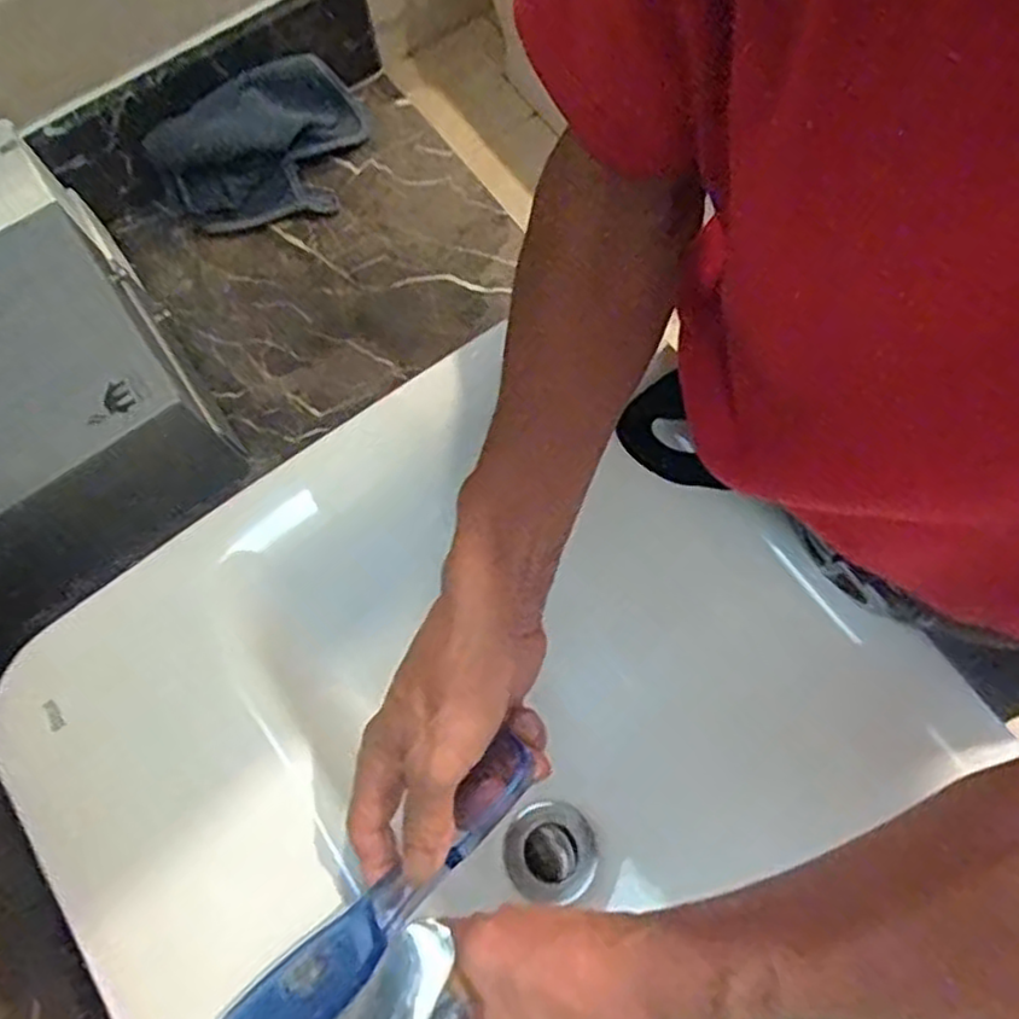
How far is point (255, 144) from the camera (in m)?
0.624
